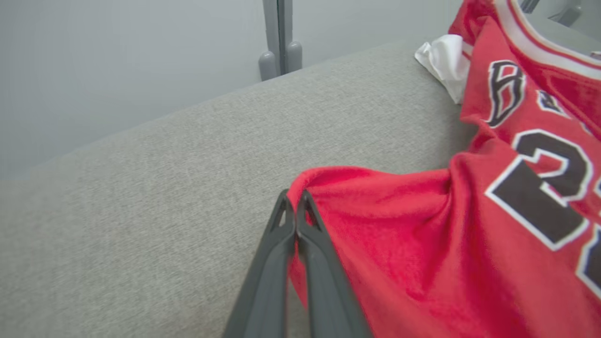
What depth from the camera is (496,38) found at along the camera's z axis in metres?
0.20

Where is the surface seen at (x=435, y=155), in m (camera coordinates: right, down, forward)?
(0.107, -0.019, 0.181)

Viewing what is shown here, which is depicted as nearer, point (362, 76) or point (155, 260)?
point (155, 260)

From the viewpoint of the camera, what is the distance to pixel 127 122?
17.66 inches

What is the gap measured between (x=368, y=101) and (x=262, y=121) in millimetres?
104

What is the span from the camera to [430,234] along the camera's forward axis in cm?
13.0

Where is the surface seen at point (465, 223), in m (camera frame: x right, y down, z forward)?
(0.088, 0.023, 0.121)

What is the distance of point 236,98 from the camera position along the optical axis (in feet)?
0.80

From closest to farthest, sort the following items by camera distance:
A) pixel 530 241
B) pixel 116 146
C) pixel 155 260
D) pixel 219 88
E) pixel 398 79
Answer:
pixel 530 241, pixel 155 260, pixel 116 146, pixel 398 79, pixel 219 88

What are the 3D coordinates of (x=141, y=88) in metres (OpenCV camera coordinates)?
(-0.295, -0.169, 0.418)

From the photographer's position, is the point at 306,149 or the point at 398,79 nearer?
the point at 306,149

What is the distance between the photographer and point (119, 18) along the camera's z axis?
0.33 meters

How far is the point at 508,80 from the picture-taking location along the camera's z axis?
166mm

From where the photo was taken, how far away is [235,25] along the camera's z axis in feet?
1.39

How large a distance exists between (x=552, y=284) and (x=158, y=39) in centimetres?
52.9

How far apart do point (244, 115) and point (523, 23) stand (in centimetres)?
27.1

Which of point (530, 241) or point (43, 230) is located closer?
point (530, 241)

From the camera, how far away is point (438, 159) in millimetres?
179

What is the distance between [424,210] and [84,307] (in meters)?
0.21

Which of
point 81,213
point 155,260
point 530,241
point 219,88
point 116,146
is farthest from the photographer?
point 219,88

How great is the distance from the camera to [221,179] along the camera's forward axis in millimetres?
175

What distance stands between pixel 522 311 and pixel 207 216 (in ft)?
0.57

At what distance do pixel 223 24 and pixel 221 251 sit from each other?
43.1 cm
